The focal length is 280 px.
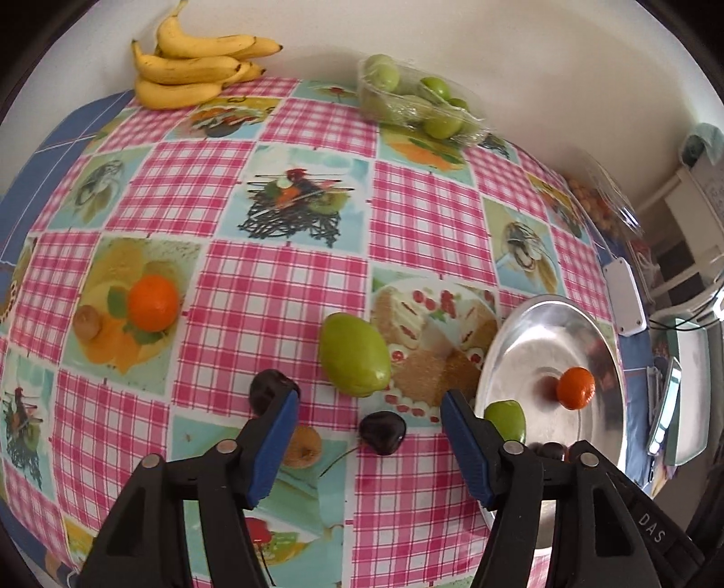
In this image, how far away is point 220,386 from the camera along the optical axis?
15.0 centimetres

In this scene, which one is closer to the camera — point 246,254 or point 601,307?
point 246,254

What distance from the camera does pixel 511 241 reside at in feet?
0.857

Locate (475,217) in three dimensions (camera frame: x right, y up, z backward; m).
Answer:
(0.112, 0.104, -0.257)

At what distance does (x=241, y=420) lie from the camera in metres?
0.147

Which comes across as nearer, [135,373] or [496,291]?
[135,373]

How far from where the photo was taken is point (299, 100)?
267 mm

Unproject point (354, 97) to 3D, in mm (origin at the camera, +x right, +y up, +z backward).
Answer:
(-17, 307, -296)

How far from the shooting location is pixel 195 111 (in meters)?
0.224

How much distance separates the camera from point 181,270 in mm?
166

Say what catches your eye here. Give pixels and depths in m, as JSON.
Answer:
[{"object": "dark cherry", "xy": [383, 431], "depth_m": 0.149}, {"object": "checked tablecloth", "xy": [254, 308], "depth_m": 0.172}]

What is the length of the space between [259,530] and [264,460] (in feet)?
0.366

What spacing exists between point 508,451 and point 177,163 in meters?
0.322

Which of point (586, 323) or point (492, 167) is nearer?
point (586, 323)

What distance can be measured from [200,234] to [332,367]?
14.5 centimetres

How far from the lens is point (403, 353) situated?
0.189 meters

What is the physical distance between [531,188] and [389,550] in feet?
1.479

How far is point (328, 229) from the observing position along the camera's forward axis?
20.7cm
